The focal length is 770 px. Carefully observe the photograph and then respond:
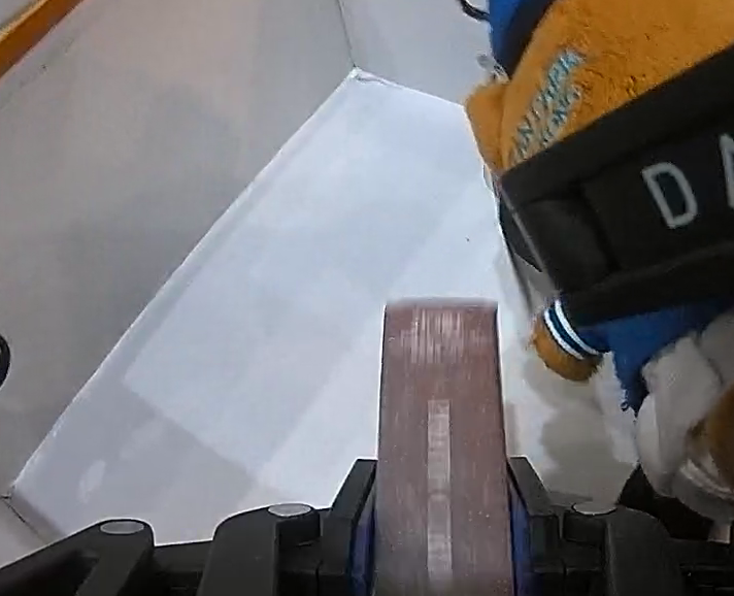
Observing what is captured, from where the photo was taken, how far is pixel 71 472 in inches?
9.17

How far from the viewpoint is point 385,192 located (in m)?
0.265

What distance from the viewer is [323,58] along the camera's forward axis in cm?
27.8

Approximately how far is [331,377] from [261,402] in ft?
0.075

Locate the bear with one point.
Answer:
(610, 48)

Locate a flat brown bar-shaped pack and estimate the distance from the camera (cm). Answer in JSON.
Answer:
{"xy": [440, 409], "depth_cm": 12.3}

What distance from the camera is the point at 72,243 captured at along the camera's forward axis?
0.226 meters

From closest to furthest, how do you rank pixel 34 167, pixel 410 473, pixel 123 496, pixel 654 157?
1. pixel 654 157
2. pixel 410 473
3. pixel 34 167
4. pixel 123 496

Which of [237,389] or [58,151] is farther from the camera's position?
[237,389]

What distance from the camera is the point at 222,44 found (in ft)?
0.784

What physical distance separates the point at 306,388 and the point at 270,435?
0.018 meters

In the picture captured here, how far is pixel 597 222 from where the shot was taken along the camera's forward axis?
3.09 inches

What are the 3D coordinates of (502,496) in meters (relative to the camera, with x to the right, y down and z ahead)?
(0.020, 0.030, 0.114)

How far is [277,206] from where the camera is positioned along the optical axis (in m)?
0.270

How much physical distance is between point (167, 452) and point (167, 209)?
80mm

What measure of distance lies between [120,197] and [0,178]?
1.83 inches

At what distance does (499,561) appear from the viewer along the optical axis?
107 millimetres

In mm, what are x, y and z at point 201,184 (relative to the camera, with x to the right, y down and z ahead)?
(-57, -39, 259)

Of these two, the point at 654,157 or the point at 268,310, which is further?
the point at 268,310
